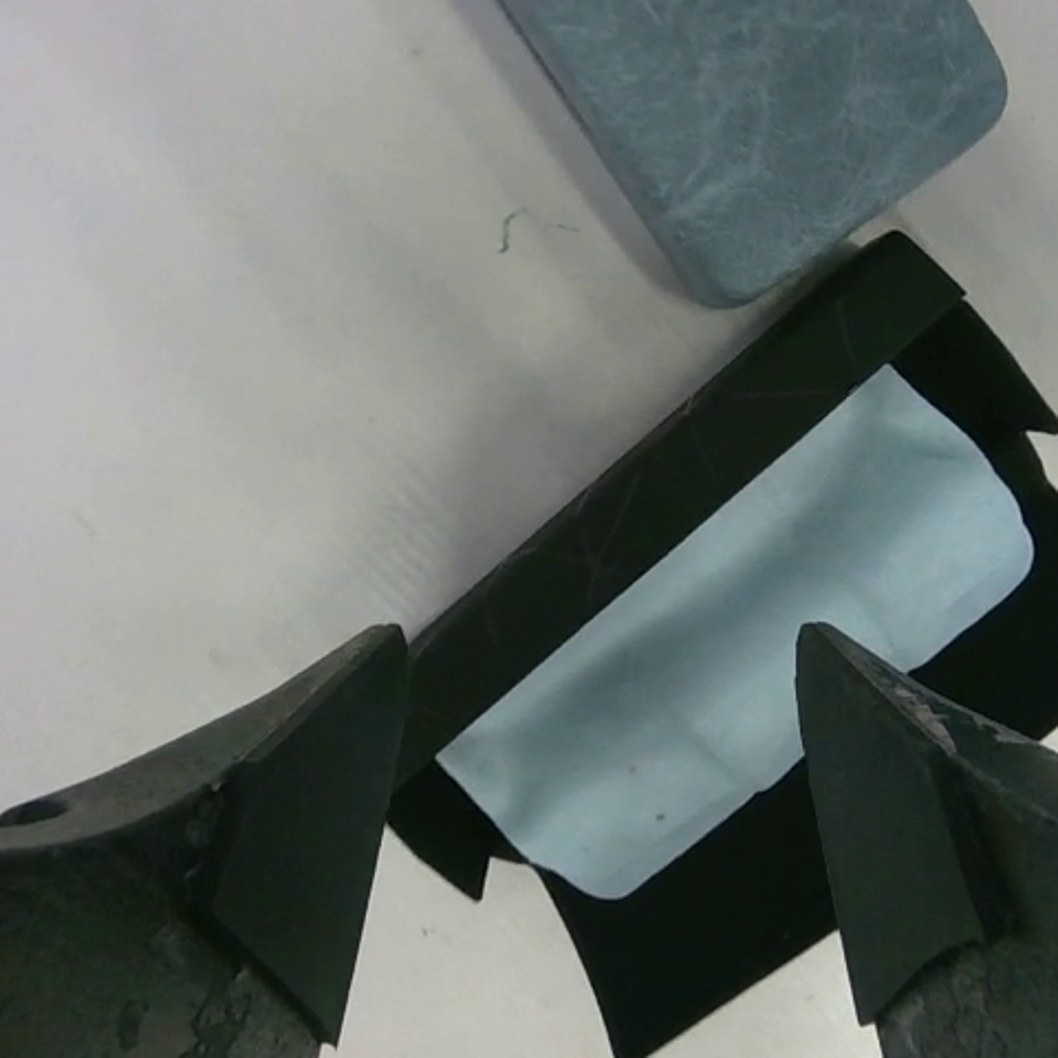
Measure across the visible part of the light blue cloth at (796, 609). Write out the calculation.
Physical span ≈ 14.0 cm
Endpoints: (520, 849), (978, 452)
Span in the image = √((978 - 520)² + (849 - 452)²) = 606 px
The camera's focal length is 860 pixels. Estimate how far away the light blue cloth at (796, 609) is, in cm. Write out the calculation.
Depth = focal length × physical span / span in the image = 860 × 14.0 / 606 = 19.9 cm
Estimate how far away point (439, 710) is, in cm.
18.1
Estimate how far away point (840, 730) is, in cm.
11.7
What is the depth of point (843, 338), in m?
0.17
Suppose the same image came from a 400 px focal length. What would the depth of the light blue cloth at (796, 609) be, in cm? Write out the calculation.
Depth = focal length × physical span / span in the image = 400 × 14.0 / 606 = 9.2 cm
